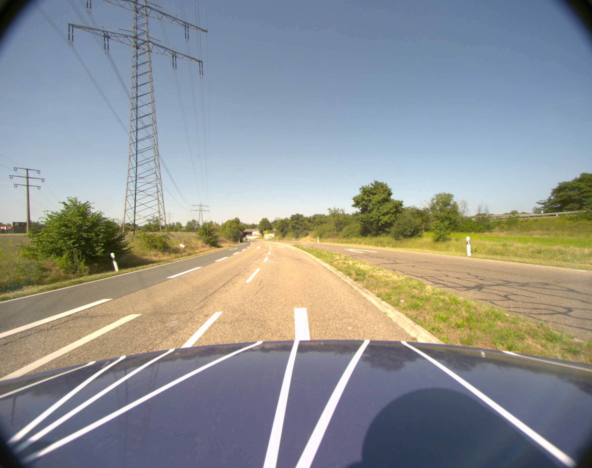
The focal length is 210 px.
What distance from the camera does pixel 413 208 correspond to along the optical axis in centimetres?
6093

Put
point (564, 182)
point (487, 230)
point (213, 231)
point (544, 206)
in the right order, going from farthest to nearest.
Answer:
point (544, 206)
point (564, 182)
point (487, 230)
point (213, 231)

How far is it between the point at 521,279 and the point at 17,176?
84.0 metres

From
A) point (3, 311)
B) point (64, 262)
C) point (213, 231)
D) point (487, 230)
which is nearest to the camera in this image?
point (3, 311)

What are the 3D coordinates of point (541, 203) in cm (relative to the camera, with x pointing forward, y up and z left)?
(6966, 1101, -8176)

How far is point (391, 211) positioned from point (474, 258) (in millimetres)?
15805

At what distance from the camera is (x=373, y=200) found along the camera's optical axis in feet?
93.3

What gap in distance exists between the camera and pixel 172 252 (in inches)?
857

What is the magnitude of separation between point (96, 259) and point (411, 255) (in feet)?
65.8

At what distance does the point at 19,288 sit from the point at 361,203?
1162 inches

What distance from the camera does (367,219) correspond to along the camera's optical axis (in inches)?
1154

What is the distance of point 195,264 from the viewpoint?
14.0 m

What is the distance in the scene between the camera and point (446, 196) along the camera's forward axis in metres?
18.3

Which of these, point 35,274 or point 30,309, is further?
point 35,274

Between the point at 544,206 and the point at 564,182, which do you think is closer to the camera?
the point at 564,182

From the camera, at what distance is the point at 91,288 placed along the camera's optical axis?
7840 millimetres

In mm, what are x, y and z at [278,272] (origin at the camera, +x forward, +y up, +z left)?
(9666, -1692, 863)

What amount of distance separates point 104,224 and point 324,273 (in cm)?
1320

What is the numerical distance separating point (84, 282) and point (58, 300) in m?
3.11

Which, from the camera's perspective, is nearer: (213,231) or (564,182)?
(213,231)

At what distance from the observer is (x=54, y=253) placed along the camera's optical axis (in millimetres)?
10983

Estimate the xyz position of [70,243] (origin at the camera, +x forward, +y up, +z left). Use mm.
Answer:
(10909, -382, 11886)

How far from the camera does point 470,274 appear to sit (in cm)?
793
